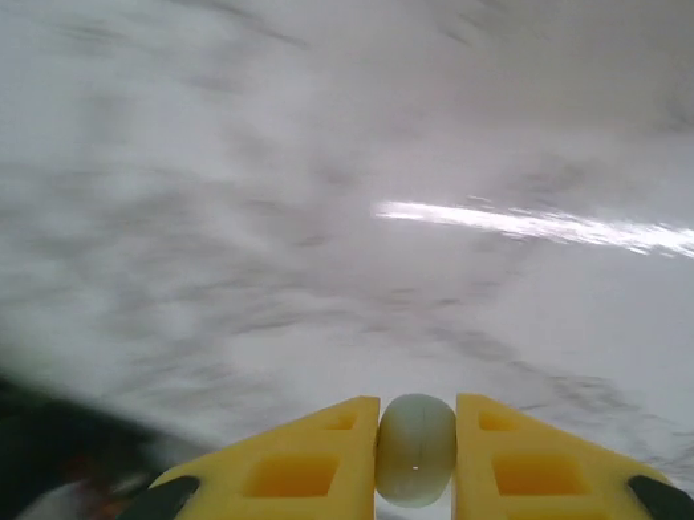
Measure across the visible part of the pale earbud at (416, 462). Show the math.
Real size: about 1.8 cm
Endpoints: (416, 394), (416, 507)
Size in pixels = 507 - 394 = 113 px
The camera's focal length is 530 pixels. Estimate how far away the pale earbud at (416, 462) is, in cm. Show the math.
Distance from the camera = focal length * real size / size in pixels = 530 * 1.8 / 113 = 8.4 cm
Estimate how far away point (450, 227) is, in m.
0.170
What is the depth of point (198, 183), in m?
0.207
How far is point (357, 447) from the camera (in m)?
0.071
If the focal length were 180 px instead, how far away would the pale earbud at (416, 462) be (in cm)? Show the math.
Distance from the camera = focal length * real size / size in pixels = 180 * 1.8 / 113 = 2.9 cm
